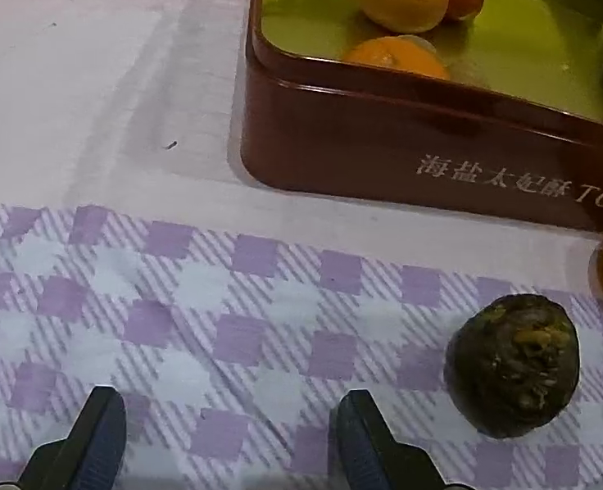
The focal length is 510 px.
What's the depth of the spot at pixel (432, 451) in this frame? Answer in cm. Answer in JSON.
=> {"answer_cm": 12.5}
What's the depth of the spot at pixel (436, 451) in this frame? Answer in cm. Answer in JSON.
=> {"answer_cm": 12.5}
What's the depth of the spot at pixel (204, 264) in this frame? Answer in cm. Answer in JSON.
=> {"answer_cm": 14.2}
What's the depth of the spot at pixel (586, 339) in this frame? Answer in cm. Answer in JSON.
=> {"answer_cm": 15.0}
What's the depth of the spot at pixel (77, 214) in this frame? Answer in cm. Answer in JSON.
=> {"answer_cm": 14.4}
